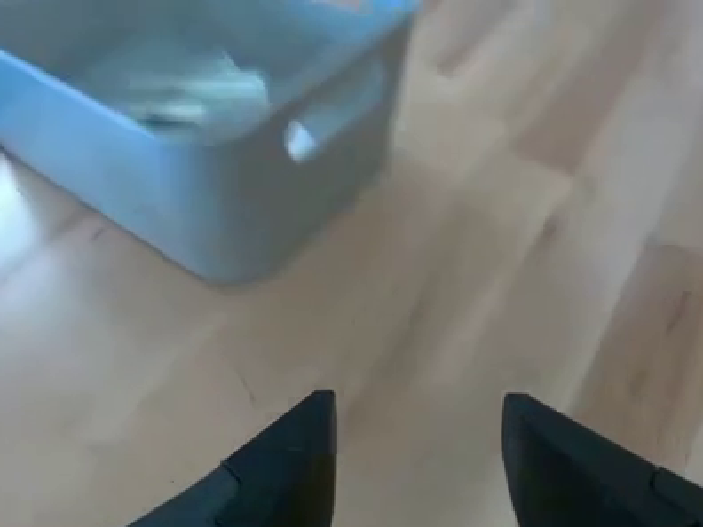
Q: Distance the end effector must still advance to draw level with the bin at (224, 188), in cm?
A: Still 10.0 cm.
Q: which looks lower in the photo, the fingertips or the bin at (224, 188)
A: In the photo, the fingertips appear lower than the bin at (224, 188).
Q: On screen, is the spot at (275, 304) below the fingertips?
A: No.
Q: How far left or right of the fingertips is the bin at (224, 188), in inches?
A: Maybe 2.4 in left.
